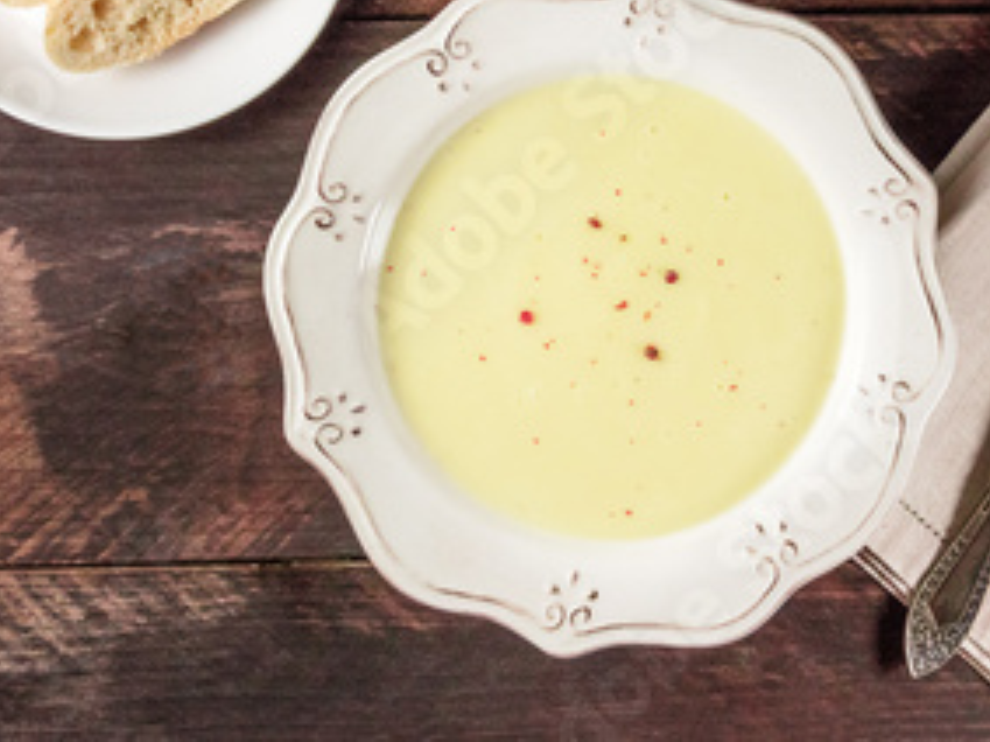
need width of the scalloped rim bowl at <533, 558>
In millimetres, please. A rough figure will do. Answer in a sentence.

I'd put it at 223 millimeters.

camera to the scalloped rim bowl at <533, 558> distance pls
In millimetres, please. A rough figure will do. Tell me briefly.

Estimated at 584 millimeters.

